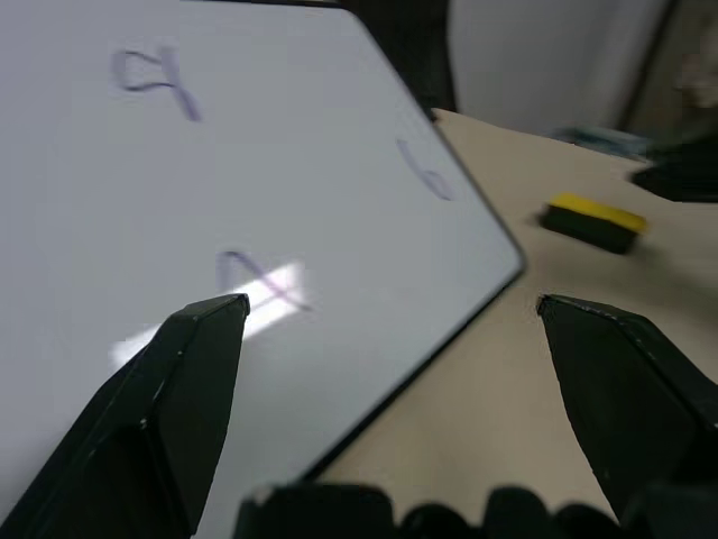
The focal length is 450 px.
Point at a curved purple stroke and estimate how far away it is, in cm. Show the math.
Position in the image: (432, 179)
Opposite edges: (396, 143), (452, 199)
Size in the image = √((452 − 396)² + (199 − 143)²) = 79 px
Physical size ≈ 5.0 cm
Depth = focal length × physical size / size in the image = 450 × 5.0 / 79 = 28.5 cm
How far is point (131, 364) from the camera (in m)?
0.068
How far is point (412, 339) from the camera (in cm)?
20.0
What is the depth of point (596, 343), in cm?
8.0
